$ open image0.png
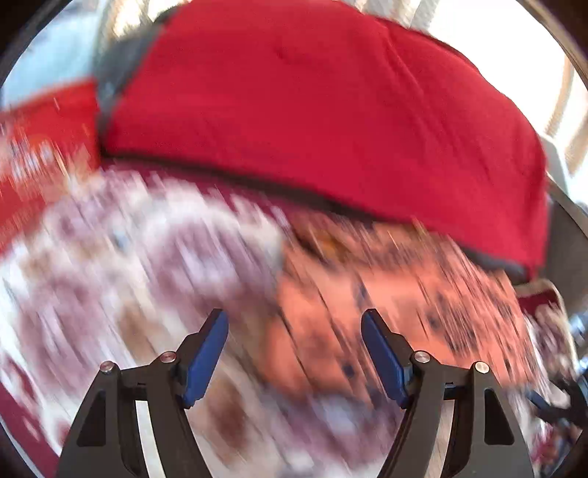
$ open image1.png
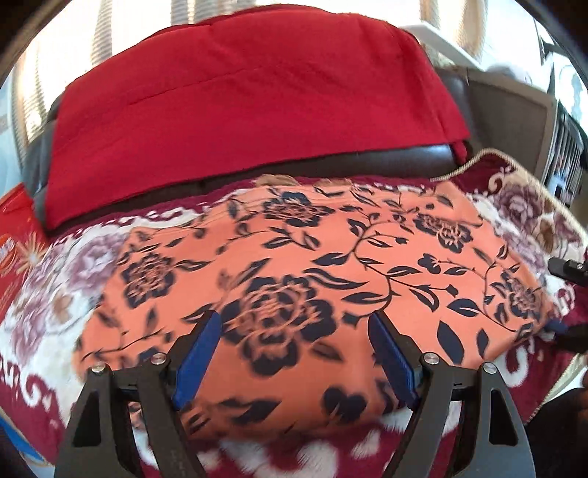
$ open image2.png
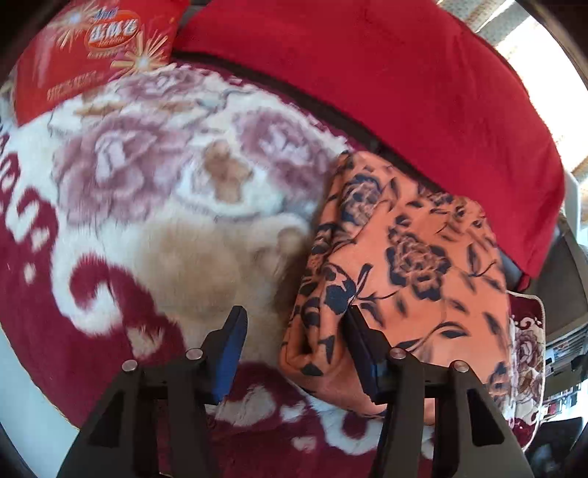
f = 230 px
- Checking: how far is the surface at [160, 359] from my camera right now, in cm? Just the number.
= 9.6
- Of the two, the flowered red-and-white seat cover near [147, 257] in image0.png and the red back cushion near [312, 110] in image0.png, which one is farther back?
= red back cushion
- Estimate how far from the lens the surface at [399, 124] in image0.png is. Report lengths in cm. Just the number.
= 33.7
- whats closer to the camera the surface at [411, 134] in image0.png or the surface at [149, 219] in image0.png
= surface at [149, 219] in image0.png
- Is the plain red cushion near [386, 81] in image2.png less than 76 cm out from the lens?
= yes
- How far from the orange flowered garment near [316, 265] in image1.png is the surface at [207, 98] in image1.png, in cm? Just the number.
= 44.5
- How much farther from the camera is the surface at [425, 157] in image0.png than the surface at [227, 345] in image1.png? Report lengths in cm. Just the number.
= 22.9
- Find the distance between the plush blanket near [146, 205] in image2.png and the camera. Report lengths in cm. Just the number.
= 12.2
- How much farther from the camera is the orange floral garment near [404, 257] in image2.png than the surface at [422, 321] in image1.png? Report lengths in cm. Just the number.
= 3.9
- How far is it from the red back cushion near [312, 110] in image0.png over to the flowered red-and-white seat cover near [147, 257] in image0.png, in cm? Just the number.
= 33.9
